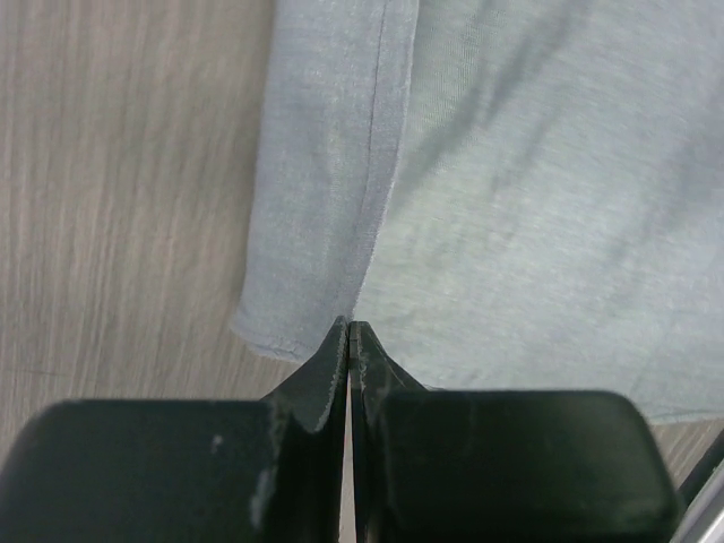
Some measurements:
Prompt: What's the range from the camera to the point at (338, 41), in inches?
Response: Depth: 8.2 in.

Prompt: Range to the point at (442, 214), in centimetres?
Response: It's 23.5 cm away.

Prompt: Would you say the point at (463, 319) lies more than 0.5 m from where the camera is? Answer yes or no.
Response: No

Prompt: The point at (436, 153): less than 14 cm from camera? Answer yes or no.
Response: No

